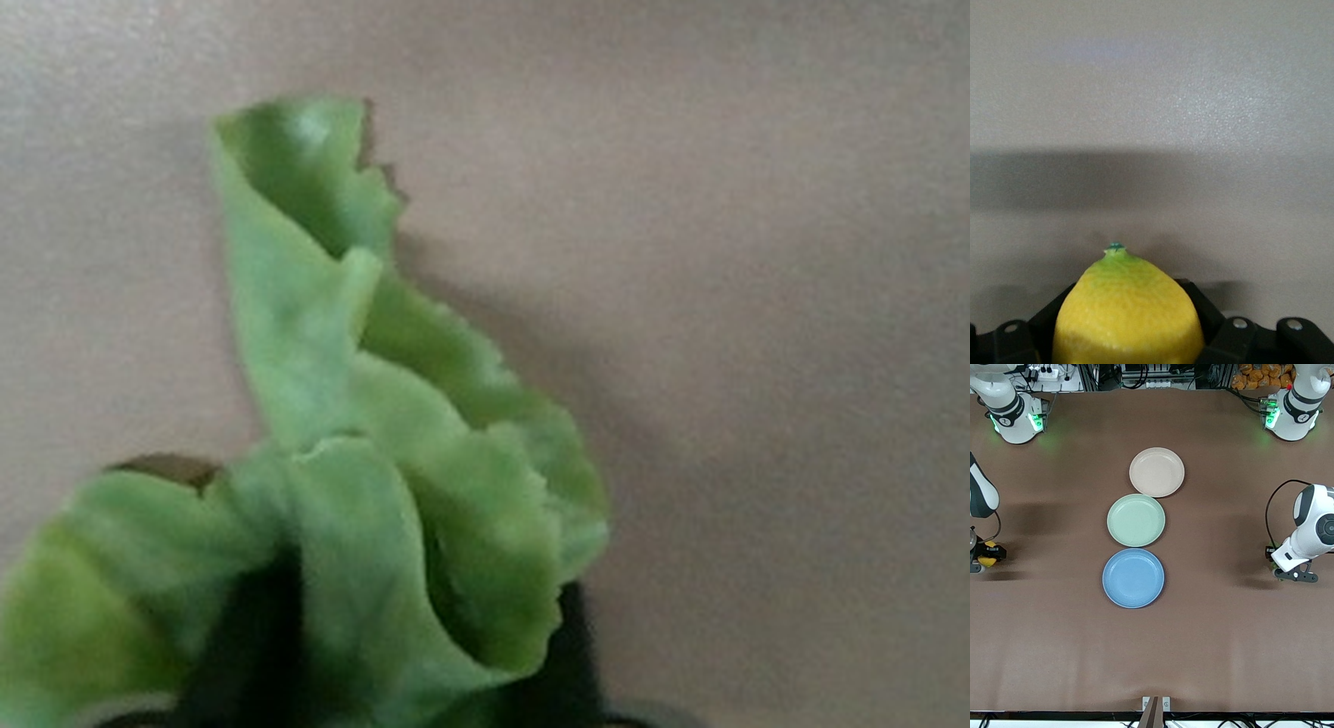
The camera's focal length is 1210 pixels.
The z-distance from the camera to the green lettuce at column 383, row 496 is 5.0 inches.
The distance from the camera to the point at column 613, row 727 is 4.9 inches.
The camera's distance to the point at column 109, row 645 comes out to 5.7 inches.
